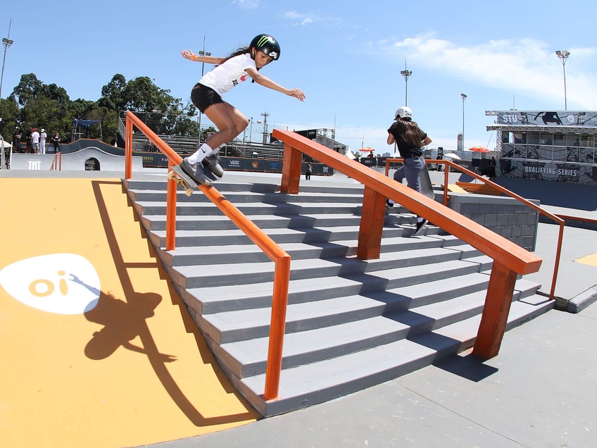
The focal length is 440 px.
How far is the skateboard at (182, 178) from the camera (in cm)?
417.6
